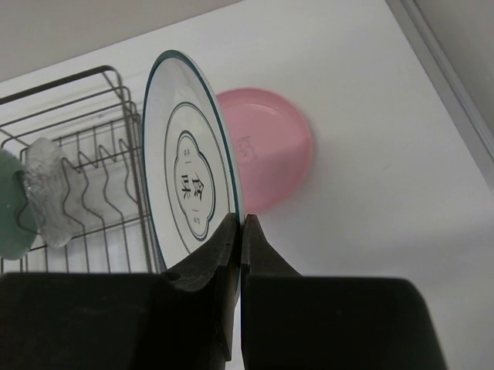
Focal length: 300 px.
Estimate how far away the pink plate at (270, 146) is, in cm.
46.1
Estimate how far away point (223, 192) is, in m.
0.172
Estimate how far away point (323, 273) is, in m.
0.397
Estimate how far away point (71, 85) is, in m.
0.545
